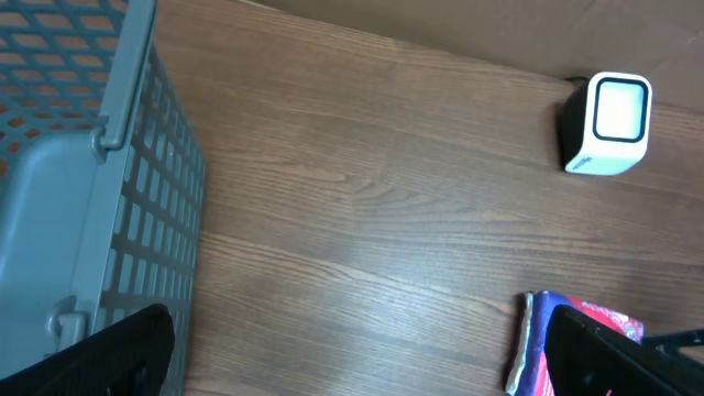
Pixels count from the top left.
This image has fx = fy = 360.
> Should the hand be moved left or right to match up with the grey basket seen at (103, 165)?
Horizontally, the grey basket seen at (103, 165) is offset from the gripper to the left.
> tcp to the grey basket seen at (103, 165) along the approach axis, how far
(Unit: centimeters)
Along the tool axis, the grey basket seen at (103, 165) sits beyond the tool tip by 12.5 cm.
